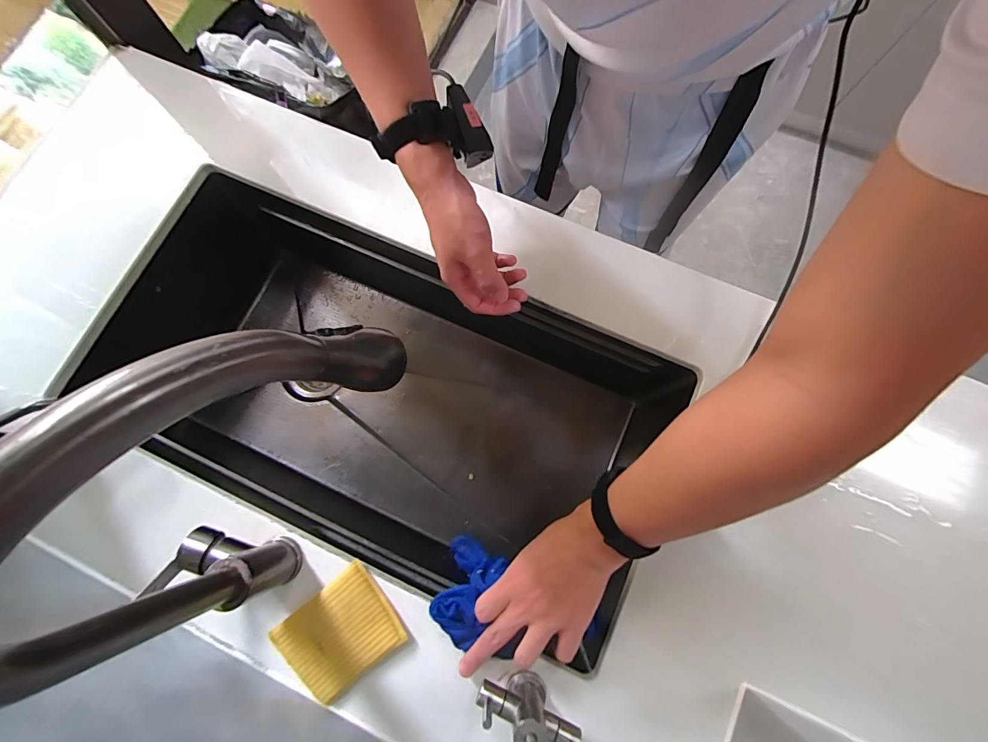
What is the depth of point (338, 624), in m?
0.420
